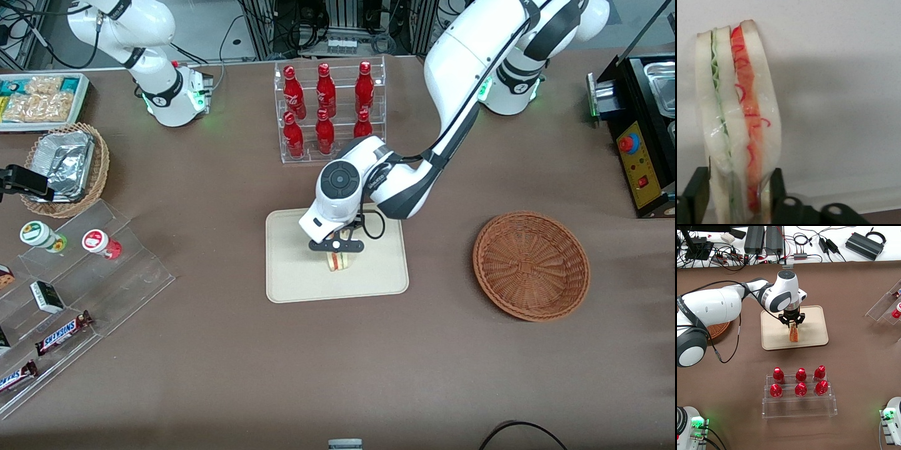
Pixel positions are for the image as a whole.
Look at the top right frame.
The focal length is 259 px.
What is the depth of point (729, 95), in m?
0.166
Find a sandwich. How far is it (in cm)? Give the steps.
Pixel: (737, 127)
Opposite edges: (704, 143), (781, 131)
Apparent span = sqrt((781 - 704)^2 + (143 - 131)^2) = 78 px
Actual span: about 4.6 cm
Distance = focal length * actual span / apparent span = 259 * 4.6 / 78 = 15.3 cm
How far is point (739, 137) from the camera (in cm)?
15.0
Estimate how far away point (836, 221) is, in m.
0.101
